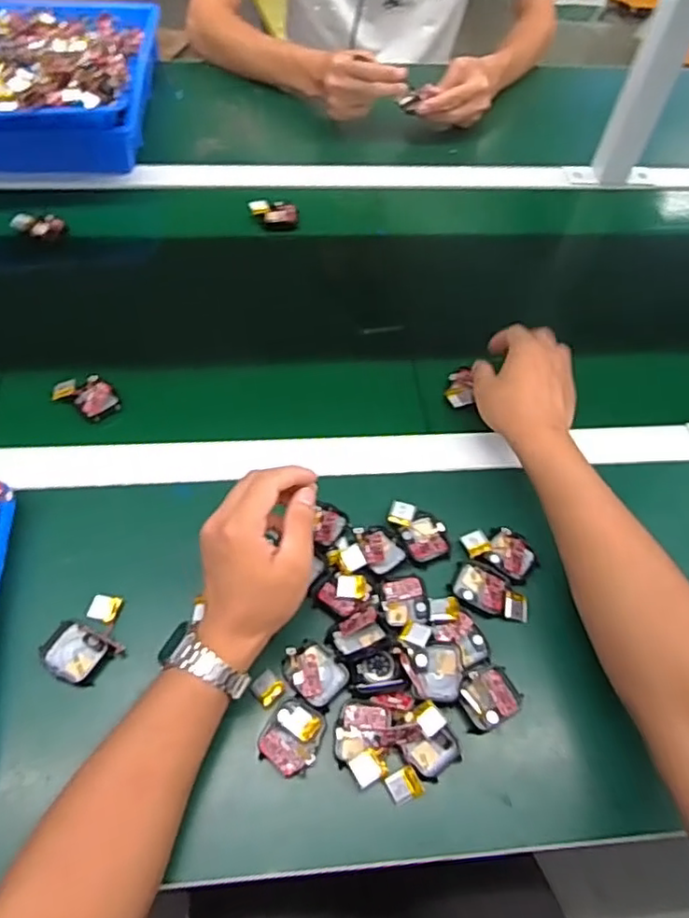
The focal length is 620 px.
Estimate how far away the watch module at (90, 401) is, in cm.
59.0
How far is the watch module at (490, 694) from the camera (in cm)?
46.2
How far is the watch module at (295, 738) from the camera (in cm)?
44.2
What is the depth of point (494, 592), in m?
0.50
